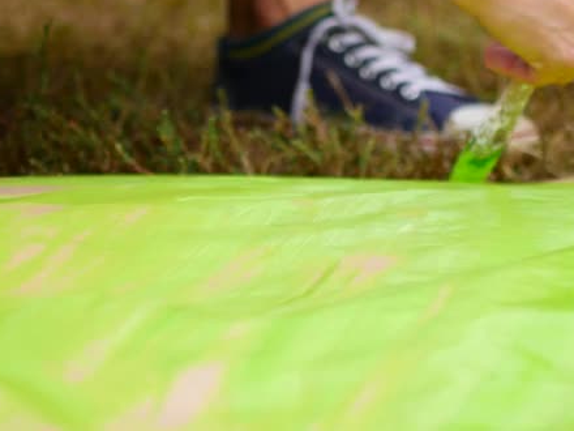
Query: Can you tell how far point x=367, y=365 is from the camera? [cm]
Result: 79.0 cm
Query: I need to know which is nearer the camera, point x=112, y=349 or the paintbrush at x=492, y=136.
Result: point x=112, y=349
Query: Which is farther from the spot the photo was taken from, point x=238, y=237 or point x=46, y=126?
Result: point x=46, y=126
Query: Tell me how far it is between the paintbrush at x=492, y=136 and point x=238, y=237. [cm]
Result: 29.6 cm
